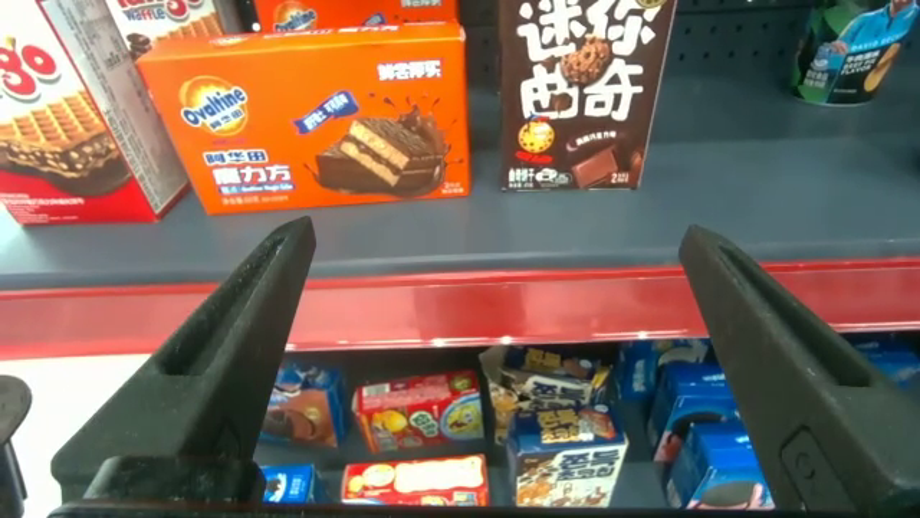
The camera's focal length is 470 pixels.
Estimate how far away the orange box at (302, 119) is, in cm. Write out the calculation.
Real size ≈ 16.6 cm
Edges: (169, 129), (466, 107)
Apparent size = √((466 - 169)² + (129 - 107)²) = 298 px
Distance from the camera = focal length × real size / apparent size = 470 × 16.6 / 298 = 26.2 cm
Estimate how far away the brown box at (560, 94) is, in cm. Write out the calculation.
Real size ≈ 8.4 cm
Edges: (502, 94), (656, 94)
Apparent size = 656 - 502 = 154 px
Distance from the camera = focal length × real size / apparent size = 470 × 8.4 / 154 = 25.6 cm
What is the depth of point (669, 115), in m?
0.368
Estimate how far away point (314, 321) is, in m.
0.250
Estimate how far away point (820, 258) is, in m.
0.244
